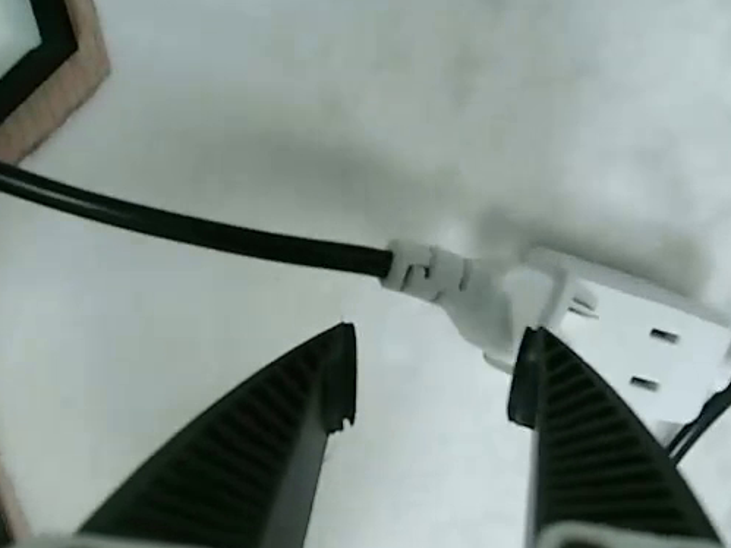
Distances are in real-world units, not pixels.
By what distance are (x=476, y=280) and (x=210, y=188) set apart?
0.067 metres

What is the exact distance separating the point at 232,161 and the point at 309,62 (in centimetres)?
3.0

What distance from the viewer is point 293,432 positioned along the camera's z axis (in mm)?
103

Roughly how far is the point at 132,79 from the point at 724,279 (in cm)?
15.5

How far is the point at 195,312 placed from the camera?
0.553ft

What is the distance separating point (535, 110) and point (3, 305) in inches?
5.39

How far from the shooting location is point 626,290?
6.13 inches

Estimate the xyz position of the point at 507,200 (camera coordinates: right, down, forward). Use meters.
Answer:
(0.036, -0.019, 0.163)

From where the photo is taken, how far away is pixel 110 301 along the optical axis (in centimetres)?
16.7

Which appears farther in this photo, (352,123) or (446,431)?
(446,431)

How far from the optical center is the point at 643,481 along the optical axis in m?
0.088

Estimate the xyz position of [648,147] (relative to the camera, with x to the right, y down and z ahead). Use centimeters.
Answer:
(7.0, -3.1, 16.0)

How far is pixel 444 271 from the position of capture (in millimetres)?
145

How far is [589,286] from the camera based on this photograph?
15.2 centimetres

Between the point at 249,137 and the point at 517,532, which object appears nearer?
the point at 249,137

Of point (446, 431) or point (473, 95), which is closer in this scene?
point (473, 95)

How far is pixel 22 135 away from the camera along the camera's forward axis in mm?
152

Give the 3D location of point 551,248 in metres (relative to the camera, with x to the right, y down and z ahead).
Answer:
(0.048, -0.007, 0.167)

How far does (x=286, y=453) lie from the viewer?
0.098 m

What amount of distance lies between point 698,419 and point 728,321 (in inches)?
1.13

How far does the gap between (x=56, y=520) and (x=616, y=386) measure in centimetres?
15.0
